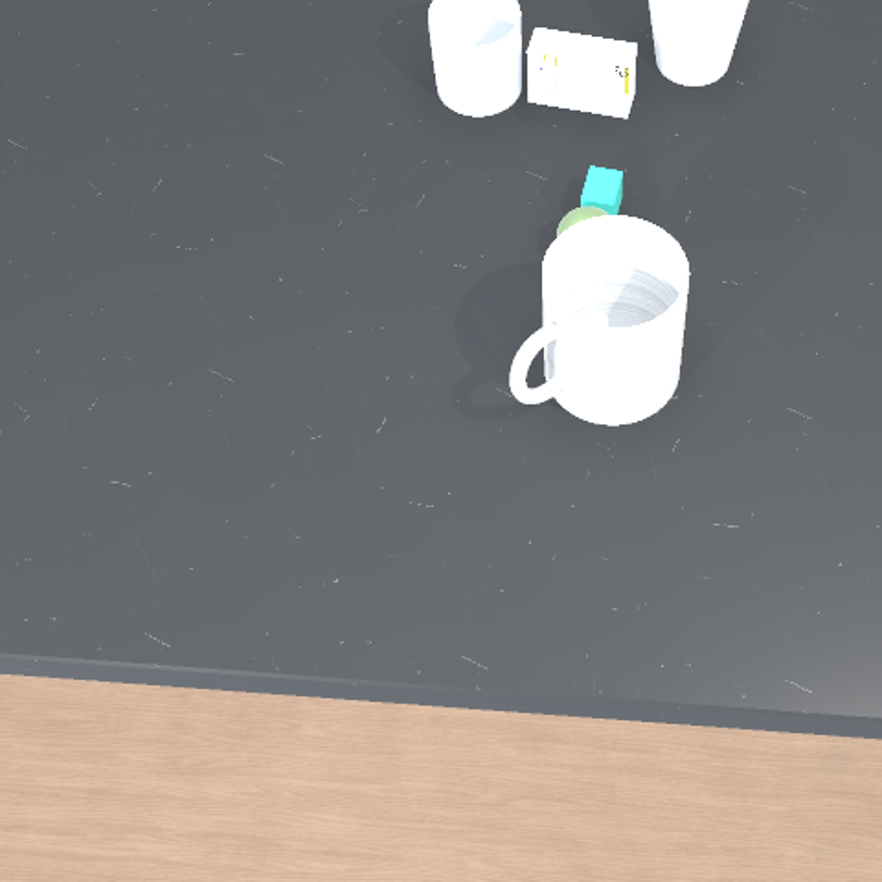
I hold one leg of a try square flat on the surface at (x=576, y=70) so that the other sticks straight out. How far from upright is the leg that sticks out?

around 90°

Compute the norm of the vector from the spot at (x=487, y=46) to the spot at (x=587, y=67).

around 7.3 centimetres

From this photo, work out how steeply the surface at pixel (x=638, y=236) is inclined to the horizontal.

around 90°

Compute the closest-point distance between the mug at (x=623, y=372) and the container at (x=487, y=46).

around 19.7 centimetres

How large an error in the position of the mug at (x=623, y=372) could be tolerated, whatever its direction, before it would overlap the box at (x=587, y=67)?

around 17.8 centimetres

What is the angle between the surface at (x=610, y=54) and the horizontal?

around 2°

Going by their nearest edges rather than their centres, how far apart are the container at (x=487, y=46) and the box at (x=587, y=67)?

around 0.7 centimetres

